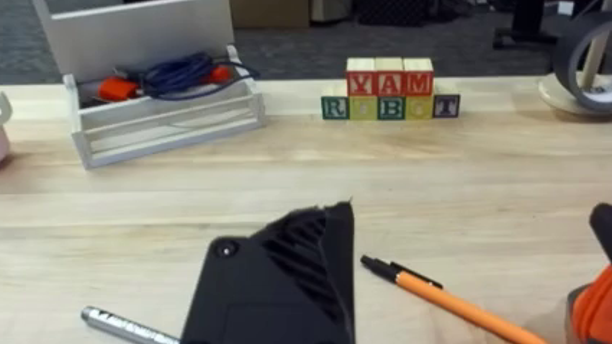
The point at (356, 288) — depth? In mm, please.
About 381mm

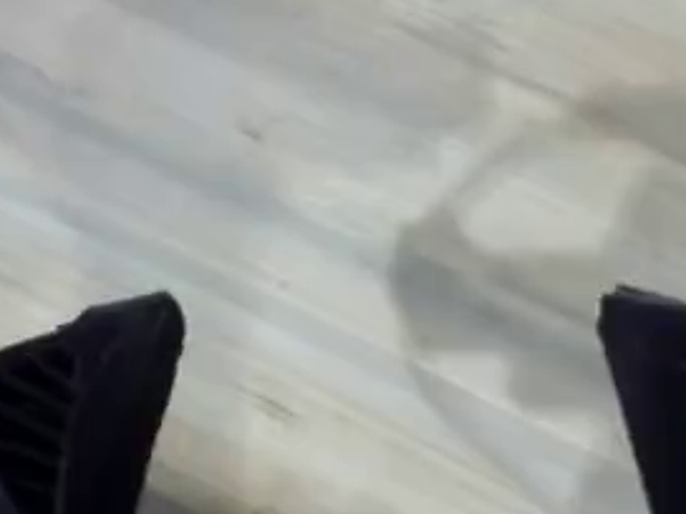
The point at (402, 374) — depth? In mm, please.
About 462mm

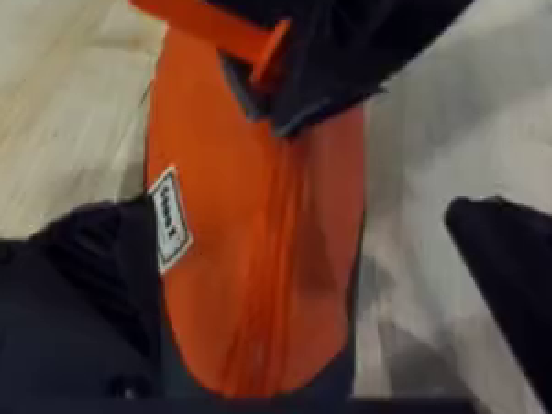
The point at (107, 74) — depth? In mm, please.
About 359mm

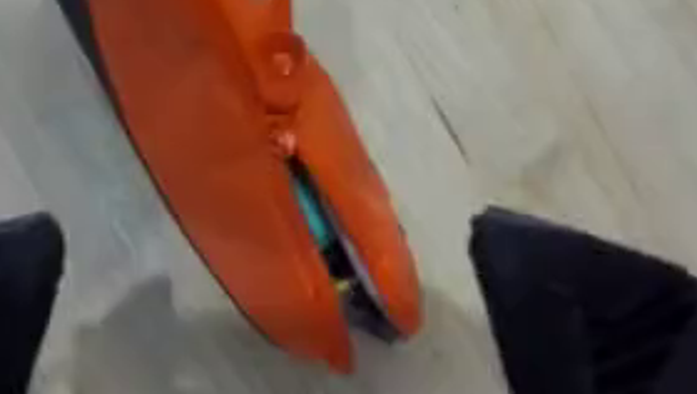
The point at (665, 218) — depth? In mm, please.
About 451mm

